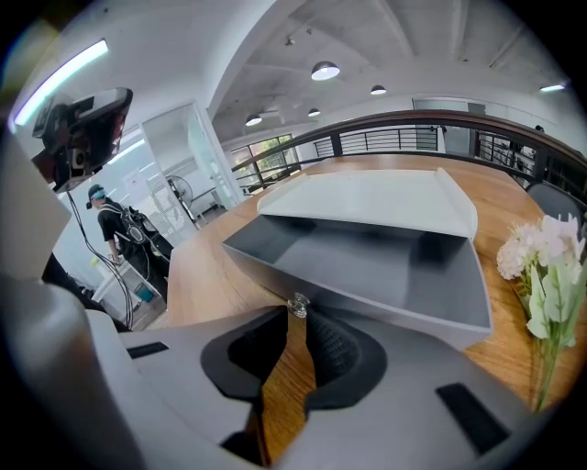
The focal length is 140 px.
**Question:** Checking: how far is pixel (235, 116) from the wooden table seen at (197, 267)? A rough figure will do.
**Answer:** The 3D distance between pixel (235, 116) and the wooden table seen at (197, 267) comes to 605 centimetres.

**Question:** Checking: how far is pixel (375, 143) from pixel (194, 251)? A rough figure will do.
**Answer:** The 3D distance between pixel (375, 143) and pixel (194, 251) comes to 754 centimetres.

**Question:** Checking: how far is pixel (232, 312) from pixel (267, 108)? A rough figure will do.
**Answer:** The 3D distance between pixel (232, 312) and pixel (267, 108) comes to 651 centimetres.

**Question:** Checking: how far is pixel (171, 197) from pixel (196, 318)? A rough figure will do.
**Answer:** The 3D distance between pixel (171, 197) and pixel (196, 318) comes to 271 centimetres.

